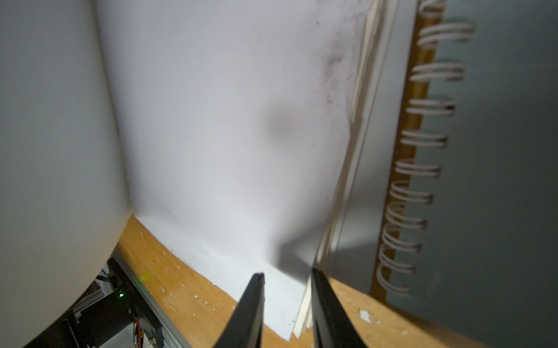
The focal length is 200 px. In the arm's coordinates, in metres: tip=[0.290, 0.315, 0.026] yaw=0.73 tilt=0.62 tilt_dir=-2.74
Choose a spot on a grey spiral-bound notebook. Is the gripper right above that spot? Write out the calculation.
Grey spiral-bound notebook: at (498, 150)
Going straight down, the gripper lands at: (295, 268)
Error right in the picture ≈ 0.062 m
Error up in the picture ≈ 0.066 m
Picture right, in the arm's axes = (cos(yaw), sin(yaw)) = (cos(0.73), sin(0.73)) = (0.745, 0.667)
Picture up, in the arm's axes = (-sin(yaw), cos(yaw)) = (-0.667, 0.745)
Move = error right * picture right + error up * picture up = 0.062 * (0.745, 0.667) + 0.066 * (-0.667, 0.745) = (0.002, 0.091) m
Goal = tip + move = (0.290, 0.315) + (0.002, 0.091) = (0.292, 0.406) m
Distance to move = sqrt(0.002^2 + 0.091^2) = 0.091 m
Lined up (within 0.02 m)? 0.091 >= 0.02, so no
